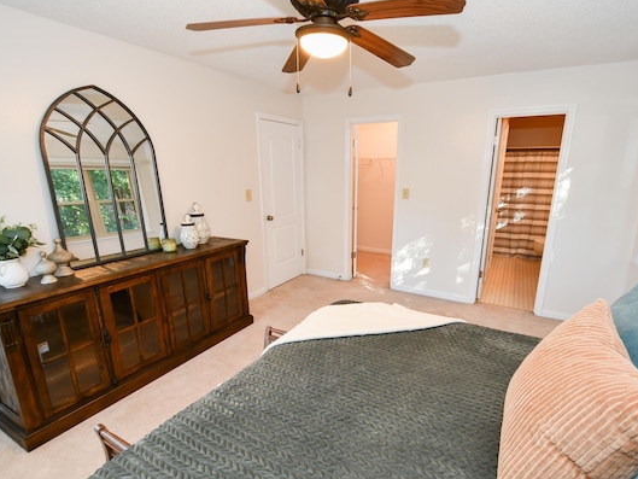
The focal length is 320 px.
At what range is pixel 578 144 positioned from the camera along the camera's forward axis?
280 centimetres

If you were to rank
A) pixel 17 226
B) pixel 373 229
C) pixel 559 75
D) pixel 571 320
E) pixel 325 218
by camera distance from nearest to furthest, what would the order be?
pixel 571 320 < pixel 17 226 < pixel 559 75 < pixel 325 218 < pixel 373 229

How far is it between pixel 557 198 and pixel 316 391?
3.03 meters

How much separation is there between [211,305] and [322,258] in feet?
6.62

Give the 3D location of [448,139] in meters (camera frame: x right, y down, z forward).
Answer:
(1.39, -1.06, 3.37)

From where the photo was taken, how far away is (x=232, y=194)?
11.2ft

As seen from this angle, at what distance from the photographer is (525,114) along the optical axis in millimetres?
2985

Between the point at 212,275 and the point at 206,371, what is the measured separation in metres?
0.74

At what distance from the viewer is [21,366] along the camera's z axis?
1.74m

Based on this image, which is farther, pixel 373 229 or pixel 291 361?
pixel 373 229

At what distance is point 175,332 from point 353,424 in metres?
1.87

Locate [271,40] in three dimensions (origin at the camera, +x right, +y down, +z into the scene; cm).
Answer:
(-32, -142, 236)

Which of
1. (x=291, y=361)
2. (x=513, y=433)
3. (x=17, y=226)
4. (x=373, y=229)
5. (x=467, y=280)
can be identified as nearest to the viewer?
(x=513, y=433)

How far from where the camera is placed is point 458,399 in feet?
3.79

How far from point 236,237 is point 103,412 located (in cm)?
188

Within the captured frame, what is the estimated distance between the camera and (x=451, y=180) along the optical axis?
3.41 metres

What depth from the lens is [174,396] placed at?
2204 mm

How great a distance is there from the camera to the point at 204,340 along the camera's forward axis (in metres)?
2.71

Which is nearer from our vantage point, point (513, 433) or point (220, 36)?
point (513, 433)

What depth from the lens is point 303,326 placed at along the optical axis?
176 centimetres

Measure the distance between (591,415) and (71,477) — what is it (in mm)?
2199

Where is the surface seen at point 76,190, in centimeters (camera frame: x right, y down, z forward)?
(-156, -32, 222)

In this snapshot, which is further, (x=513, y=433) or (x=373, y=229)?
(x=373, y=229)
